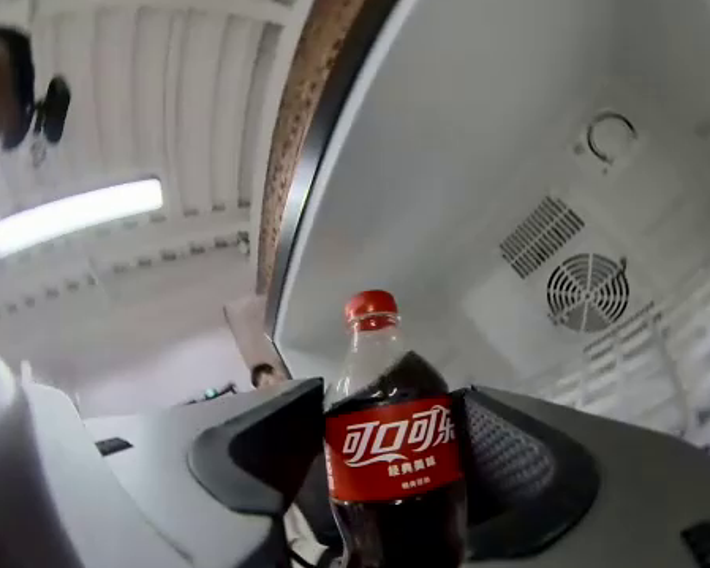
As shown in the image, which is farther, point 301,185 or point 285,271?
point 285,271

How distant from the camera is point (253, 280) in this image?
2.40m

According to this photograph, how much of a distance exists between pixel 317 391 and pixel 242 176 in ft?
7.17

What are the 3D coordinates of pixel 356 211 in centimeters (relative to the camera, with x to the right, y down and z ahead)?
(0.0, -4.0, 12.7)

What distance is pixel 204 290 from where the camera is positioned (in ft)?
6.88

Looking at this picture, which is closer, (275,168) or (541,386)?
(541,386)

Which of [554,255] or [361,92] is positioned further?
[554,255]

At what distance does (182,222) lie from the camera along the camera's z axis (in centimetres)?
177.9

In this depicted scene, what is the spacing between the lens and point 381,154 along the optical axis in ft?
0.33

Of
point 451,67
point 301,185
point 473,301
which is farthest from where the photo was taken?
point 473,301

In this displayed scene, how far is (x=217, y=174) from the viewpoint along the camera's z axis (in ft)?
5.59

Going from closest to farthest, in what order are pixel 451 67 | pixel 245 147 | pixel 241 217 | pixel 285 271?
pixel 451 67 → pixel 285 271 → pixel 245 147 → pixel 241 217

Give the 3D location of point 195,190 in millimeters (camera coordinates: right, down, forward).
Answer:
(-1310, -710, 1698)

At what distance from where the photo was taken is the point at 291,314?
0.644ft

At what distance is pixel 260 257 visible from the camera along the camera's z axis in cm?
200.9

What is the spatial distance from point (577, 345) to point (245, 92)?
6.586ft

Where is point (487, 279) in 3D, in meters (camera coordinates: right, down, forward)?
(0.155, -0.003, 0.253)

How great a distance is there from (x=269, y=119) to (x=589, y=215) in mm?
1606

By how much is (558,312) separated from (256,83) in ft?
6.36

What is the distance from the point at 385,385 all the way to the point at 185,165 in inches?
81.93

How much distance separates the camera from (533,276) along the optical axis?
0.21 meters

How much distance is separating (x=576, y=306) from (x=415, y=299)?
0.20 metres

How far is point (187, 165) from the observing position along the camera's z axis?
148.6cm
